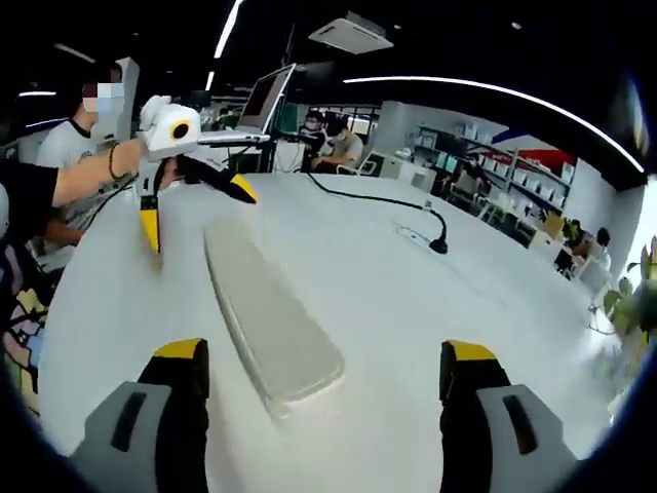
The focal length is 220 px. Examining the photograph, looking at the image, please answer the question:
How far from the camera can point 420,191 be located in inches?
35.32

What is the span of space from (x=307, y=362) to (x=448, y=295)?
0.675 feet

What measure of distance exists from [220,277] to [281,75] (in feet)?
2.10

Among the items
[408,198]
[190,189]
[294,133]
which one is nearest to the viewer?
[190,189]

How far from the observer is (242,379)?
12.2 cm

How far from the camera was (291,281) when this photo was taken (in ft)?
0.74

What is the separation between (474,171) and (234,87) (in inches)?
225.92

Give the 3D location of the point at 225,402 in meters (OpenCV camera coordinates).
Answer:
(-0.065, 0.102, 0.103)

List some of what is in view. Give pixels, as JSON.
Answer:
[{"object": "black cable", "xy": [381, 200]}]

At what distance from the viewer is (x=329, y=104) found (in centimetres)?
517.0

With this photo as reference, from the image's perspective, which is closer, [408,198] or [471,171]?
[408,198]

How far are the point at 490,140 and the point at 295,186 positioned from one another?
502.0 centimetres

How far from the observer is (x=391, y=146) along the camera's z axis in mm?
4869

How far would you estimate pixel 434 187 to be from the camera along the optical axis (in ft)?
11.97

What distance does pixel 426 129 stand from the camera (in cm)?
421.0

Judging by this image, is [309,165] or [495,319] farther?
[309,165]

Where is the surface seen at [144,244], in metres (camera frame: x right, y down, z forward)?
(-0.247, -0.002, 0.220)

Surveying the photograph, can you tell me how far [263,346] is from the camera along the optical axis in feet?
0.49
